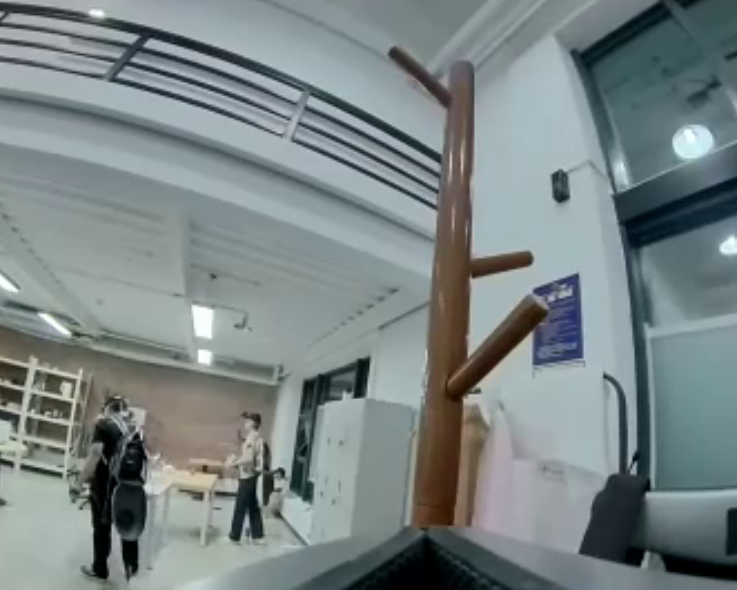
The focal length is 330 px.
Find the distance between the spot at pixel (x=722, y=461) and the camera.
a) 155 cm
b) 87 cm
b) 87 cm
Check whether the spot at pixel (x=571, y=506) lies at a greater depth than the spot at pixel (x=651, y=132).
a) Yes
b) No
b) No
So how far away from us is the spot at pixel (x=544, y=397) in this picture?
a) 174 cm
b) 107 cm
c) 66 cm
b) 107 cm
